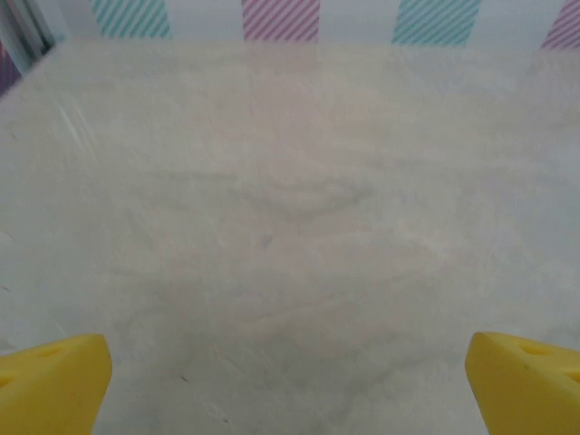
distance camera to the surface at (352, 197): 0.24m.
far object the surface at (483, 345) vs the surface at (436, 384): The surface at (436, 384).
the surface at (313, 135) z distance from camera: 0.29m.
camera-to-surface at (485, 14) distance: 0.39m.
